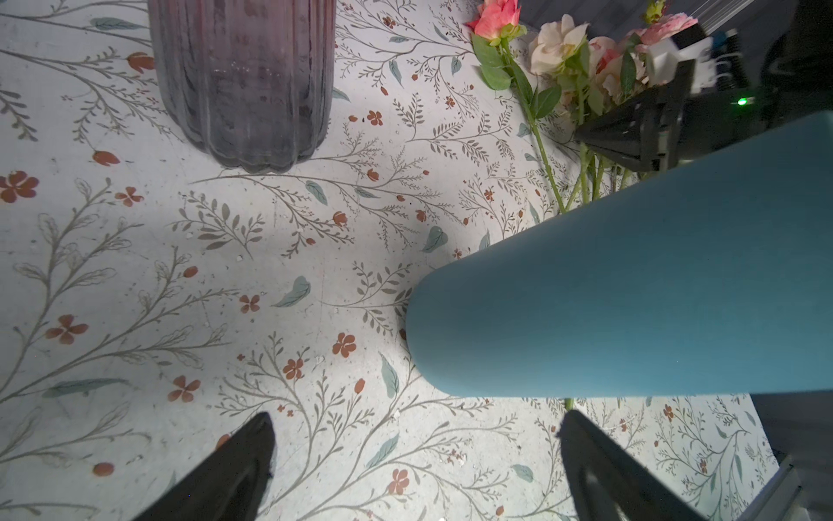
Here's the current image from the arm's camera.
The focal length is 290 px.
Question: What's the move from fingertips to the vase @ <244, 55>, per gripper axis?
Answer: You'd move 3.2 inches left, 4.2 inches up and 4.1 inches forward.

